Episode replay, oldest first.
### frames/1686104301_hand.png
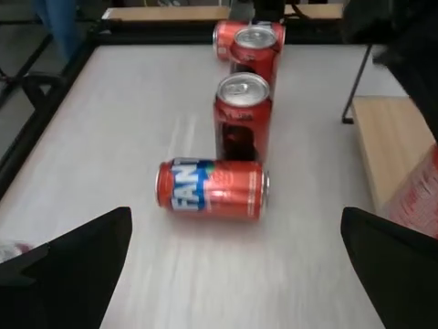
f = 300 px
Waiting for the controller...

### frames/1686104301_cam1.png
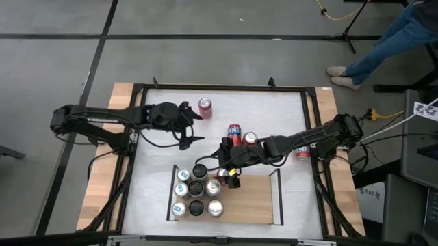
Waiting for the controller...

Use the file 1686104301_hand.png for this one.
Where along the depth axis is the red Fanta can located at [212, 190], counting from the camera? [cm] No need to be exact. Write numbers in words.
thirty-one centimetres
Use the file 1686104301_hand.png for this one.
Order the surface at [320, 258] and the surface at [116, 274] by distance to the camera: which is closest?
the surface at [116, 274]
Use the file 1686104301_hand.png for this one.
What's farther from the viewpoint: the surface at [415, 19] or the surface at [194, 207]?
the surface at [194, 207]
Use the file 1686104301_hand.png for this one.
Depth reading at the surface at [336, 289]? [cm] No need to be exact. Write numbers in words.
thirty centimetres
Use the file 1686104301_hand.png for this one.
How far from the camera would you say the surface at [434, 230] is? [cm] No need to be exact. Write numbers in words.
twenty-three centimetres
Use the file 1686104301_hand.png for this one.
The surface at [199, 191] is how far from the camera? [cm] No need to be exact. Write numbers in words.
thirty-one centimetres
